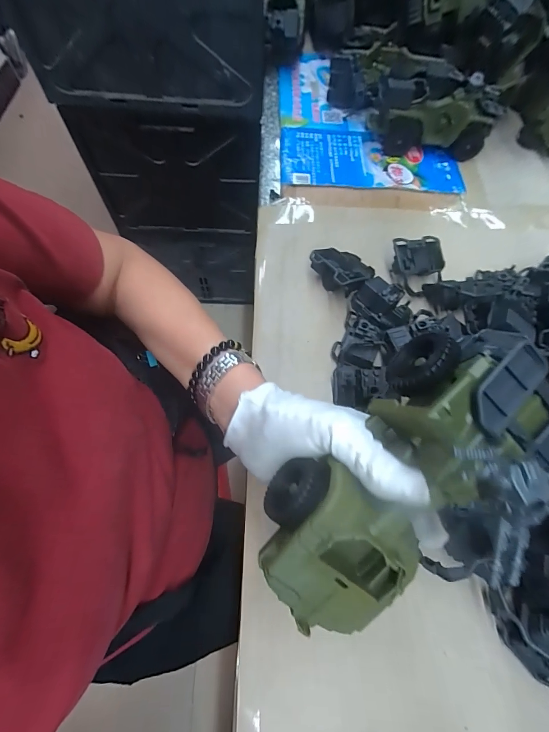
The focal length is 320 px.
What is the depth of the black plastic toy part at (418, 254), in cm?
42.1
